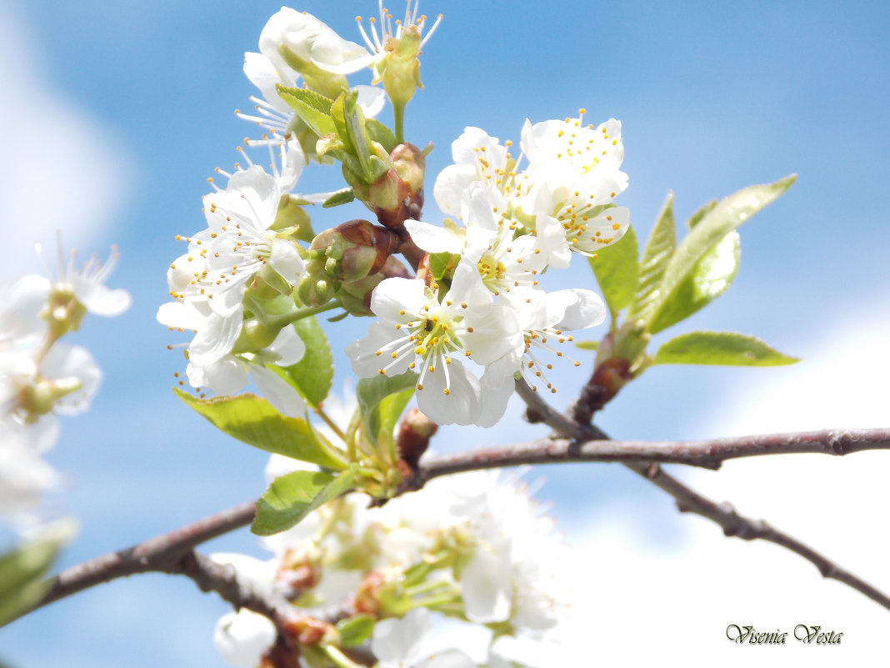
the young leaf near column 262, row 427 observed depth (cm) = 19.0
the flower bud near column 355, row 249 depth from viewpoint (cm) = 16.1
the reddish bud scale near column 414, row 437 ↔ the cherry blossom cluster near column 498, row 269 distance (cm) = 4.6
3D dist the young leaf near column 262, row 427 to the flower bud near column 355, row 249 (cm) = 4.3
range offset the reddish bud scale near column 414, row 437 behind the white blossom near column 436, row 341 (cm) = 3.8
